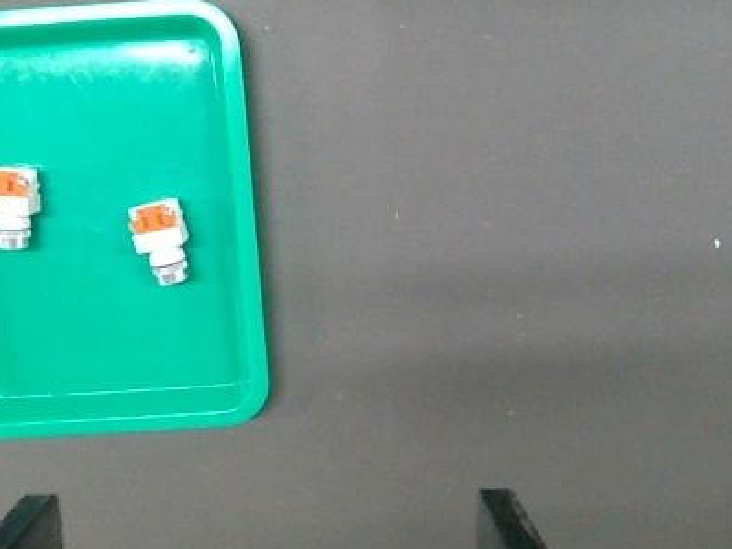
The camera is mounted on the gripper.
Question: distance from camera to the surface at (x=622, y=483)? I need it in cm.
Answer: 64.2

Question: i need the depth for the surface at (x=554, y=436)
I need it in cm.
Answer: 62.7

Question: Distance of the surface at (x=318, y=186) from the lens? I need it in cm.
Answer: 56.3

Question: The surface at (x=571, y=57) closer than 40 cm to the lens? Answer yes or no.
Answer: No

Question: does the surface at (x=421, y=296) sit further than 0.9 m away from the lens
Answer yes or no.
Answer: No

